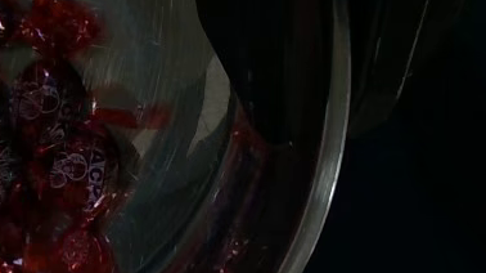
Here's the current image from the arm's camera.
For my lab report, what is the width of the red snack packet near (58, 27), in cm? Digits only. 1.7
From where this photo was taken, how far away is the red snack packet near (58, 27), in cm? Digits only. 13.4
